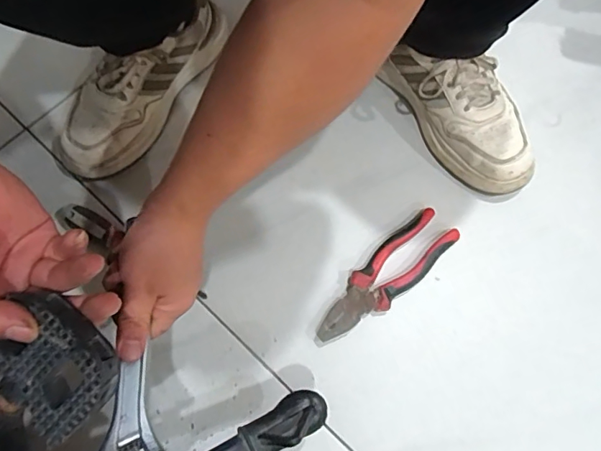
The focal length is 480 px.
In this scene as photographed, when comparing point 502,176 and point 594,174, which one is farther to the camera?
point 594,174

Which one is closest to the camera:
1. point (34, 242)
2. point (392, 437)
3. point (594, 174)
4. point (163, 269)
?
point (34, 242)

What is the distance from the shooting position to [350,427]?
0.487m

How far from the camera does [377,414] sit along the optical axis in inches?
19.45

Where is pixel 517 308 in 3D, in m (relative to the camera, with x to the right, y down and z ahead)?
(0.241, 0.092, 0.536)

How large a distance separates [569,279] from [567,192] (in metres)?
0.111

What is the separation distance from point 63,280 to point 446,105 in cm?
43.5

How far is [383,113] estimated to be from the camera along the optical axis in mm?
624

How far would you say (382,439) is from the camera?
1.587 feet

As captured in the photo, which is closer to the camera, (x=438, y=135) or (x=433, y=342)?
(x=433, y=342)

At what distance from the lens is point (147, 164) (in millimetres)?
604

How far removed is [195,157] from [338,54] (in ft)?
0.414

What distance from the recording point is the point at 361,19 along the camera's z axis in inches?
10.91

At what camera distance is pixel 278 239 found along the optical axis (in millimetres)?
565

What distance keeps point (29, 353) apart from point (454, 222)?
449mm

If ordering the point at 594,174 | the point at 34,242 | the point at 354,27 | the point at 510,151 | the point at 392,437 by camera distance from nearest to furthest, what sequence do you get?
the point at 354,27, the point at 34,242, the point at 392,437, the point at 510,151, the point at 594,174

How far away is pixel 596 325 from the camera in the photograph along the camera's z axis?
529 millimetres

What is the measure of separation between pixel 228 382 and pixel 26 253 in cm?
26.6

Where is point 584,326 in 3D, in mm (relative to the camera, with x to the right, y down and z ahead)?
(310, 110, 528)

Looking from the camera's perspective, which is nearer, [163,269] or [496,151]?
[163,269]

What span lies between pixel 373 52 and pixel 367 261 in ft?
0.992

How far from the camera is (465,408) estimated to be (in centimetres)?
49.6

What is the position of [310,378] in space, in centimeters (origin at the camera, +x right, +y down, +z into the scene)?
(1.1, 16.0, 50.4)
